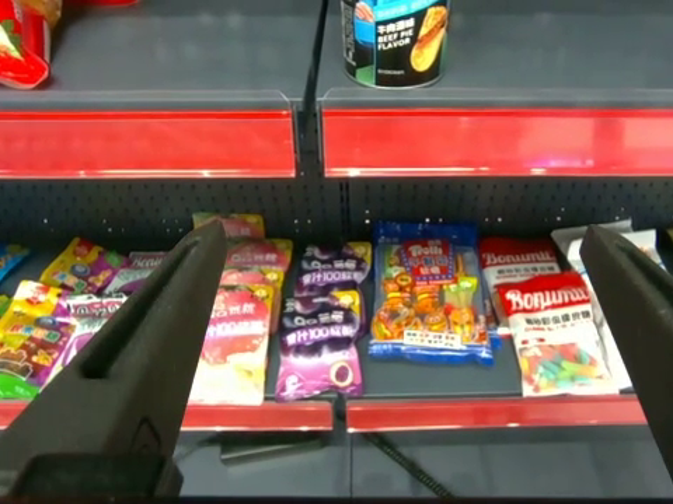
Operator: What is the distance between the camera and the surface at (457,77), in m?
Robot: 0.291 m
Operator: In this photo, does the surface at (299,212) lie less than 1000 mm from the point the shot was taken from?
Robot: yes
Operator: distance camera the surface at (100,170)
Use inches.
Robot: 11.9 in
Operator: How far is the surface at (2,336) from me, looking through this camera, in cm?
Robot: 67.9 cm
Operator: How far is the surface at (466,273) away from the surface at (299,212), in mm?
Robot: 277 mm
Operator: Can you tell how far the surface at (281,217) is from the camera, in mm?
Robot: 752 mm
